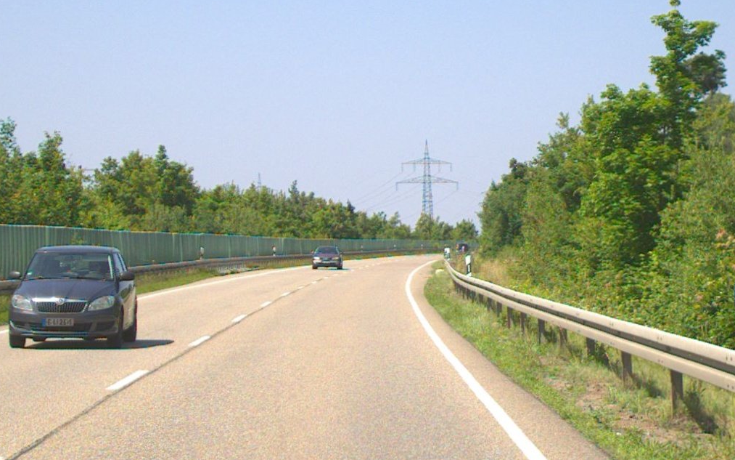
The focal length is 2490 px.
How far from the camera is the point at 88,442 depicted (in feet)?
60.9

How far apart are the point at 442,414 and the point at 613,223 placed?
4294 centimetres

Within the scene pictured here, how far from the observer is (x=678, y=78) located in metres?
52.7

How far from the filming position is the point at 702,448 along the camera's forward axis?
19448 millimetres

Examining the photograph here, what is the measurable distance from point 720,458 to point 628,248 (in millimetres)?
39840

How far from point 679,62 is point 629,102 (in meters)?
1.42

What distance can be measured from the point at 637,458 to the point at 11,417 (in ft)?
19.2

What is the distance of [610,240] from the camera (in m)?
62.1

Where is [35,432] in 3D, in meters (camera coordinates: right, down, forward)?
(-2.58, 1.57, 19.30)

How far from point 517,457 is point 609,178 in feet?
155

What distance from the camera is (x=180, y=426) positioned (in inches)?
803

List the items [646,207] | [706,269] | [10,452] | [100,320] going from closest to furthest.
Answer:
[10,452]
[100,320]
[706,269]
[646,207]

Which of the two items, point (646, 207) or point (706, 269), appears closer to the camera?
point (706, 269)

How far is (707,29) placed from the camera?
172 ft

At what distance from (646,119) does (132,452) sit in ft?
118

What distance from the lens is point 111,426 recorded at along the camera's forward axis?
20.2 meters

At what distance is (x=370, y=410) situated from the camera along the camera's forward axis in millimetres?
22605

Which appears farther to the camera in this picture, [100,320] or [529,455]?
[100,320]

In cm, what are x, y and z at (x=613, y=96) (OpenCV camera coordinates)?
(641, -346, 6490)

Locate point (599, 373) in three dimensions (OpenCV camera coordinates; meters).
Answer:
(2.69, 1.64, 28.78)

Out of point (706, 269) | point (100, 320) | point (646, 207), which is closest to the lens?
point (100, 320)

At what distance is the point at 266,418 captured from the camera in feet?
69.9
